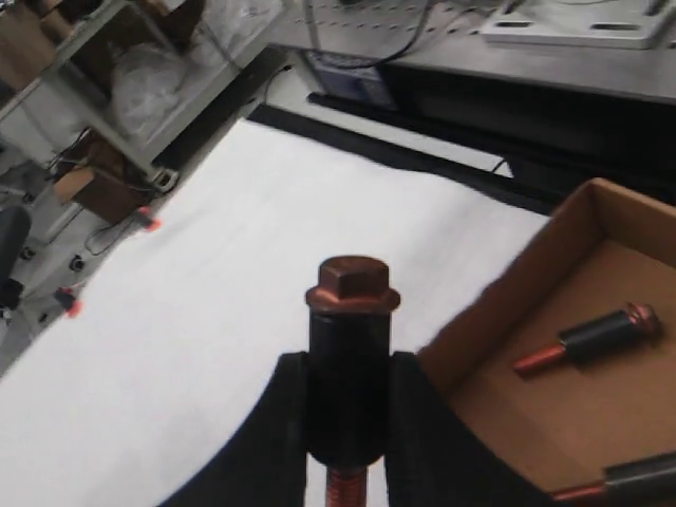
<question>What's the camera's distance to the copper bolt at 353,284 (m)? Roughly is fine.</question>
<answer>Looks like 0.10 m.</answer>
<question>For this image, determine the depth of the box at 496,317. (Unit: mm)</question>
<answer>Approximately 287 mm.</answer>
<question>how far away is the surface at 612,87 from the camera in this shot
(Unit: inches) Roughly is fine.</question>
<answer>13 in.</answer>
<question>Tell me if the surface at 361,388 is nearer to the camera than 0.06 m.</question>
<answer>nope</answer>
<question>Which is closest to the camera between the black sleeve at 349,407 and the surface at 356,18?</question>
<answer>The black sleeve at 349,407 is closest.</answer>
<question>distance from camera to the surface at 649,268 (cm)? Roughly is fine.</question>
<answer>The camera is 29 cm from the surface at 649,268.</answer>
